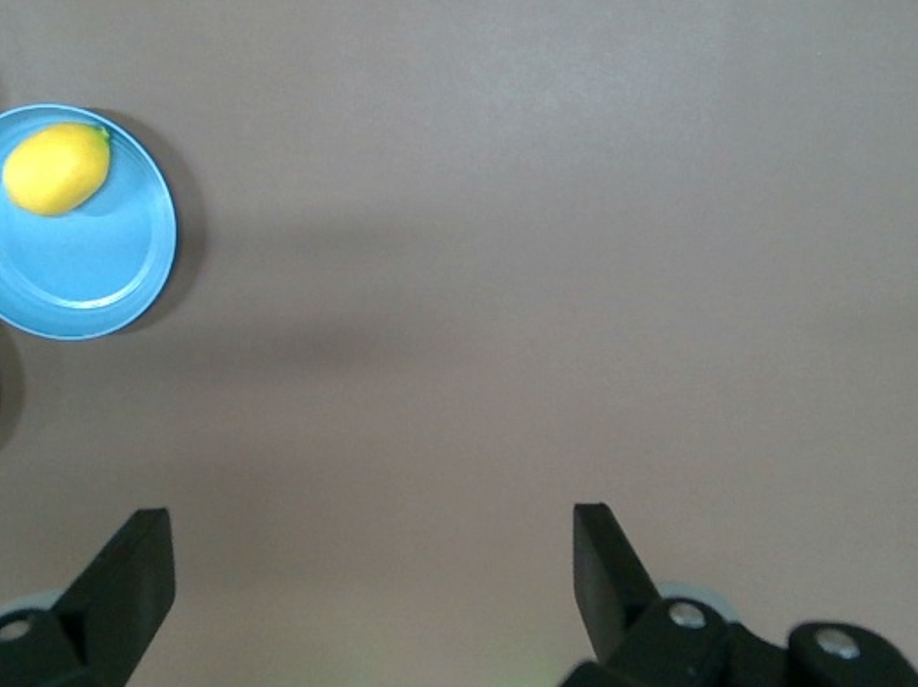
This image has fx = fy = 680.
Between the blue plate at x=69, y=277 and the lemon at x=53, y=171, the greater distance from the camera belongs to the blue plate.
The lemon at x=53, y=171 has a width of 8.5 centimetres.
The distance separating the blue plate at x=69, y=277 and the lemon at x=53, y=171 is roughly 11.6 centimetres.
